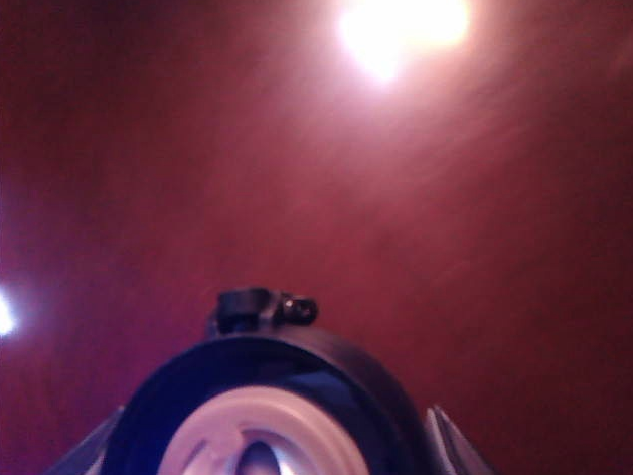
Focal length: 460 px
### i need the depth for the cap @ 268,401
86mm

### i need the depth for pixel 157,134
151mm

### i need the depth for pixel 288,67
150mm

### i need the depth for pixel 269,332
90mm

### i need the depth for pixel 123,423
88mm

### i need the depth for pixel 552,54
139mm

